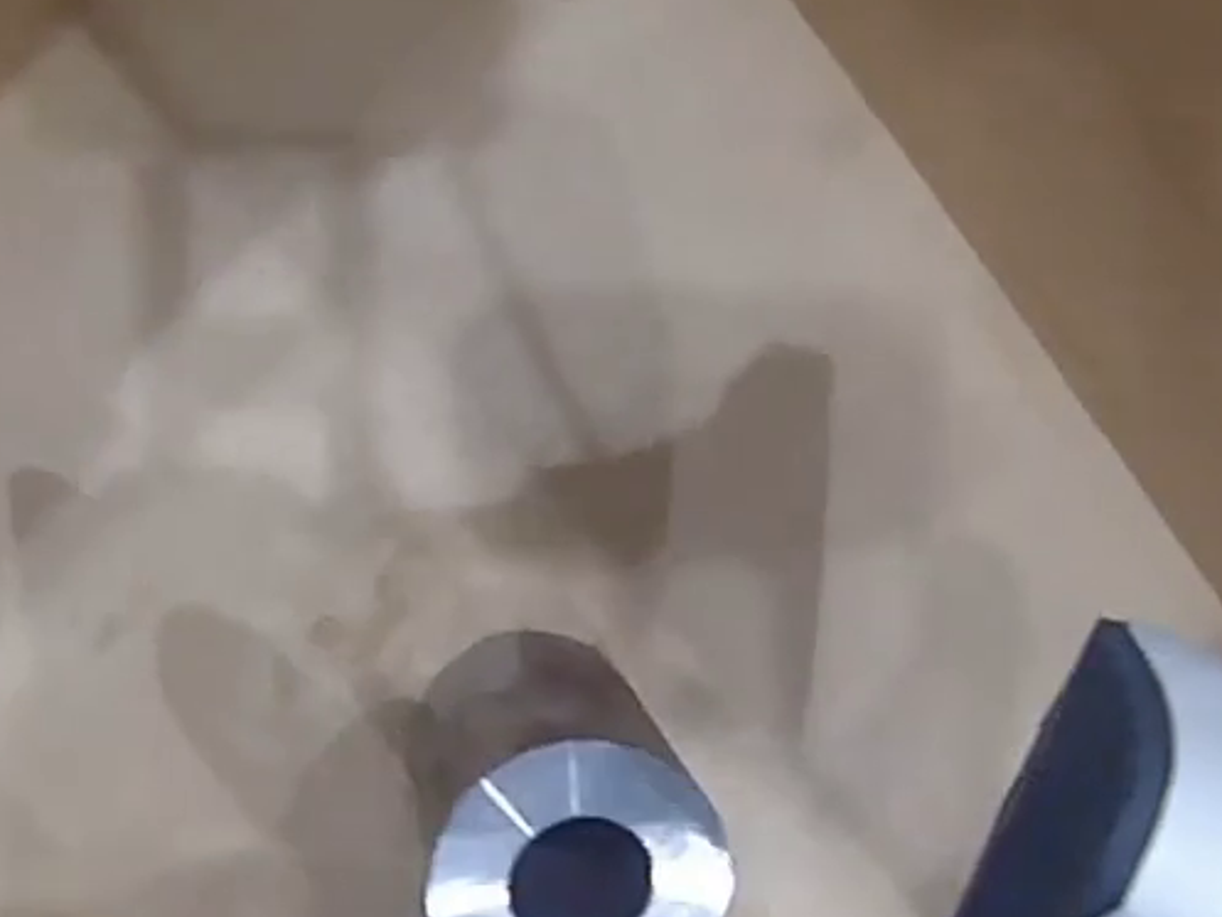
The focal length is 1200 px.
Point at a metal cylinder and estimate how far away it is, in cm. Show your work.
Pixel: (579, 883)
Endpoints: (429, 916), (670, 746)
Size in pixels = √((670 − 429)² + (916 − 746)²) = 295 px
True size ≈ 3.7 cm
Distance from the camera = focal length × true size / size in pixels = 1200 × 3.7 / 295 = 15.1 cm
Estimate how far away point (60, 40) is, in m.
0.17
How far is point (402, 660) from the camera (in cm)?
19.4
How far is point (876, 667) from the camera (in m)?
0.20
